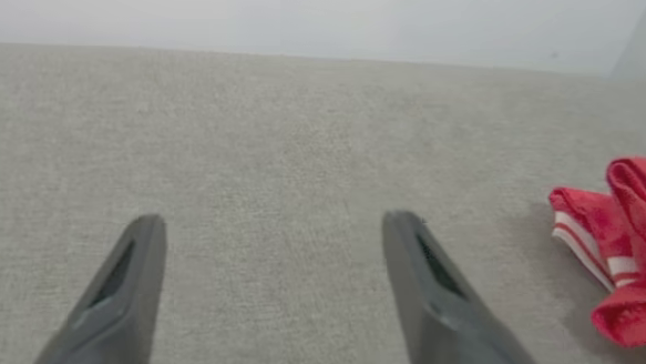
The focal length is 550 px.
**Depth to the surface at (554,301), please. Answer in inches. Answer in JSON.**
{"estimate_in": 9.7}

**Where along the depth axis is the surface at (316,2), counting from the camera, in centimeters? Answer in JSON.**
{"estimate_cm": 57.6}

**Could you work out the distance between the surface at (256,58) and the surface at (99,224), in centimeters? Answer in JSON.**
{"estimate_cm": 20.2}

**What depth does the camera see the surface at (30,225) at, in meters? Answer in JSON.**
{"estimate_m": 0.221}

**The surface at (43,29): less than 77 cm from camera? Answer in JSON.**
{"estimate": true}

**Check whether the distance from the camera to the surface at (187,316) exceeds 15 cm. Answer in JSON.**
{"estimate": true}

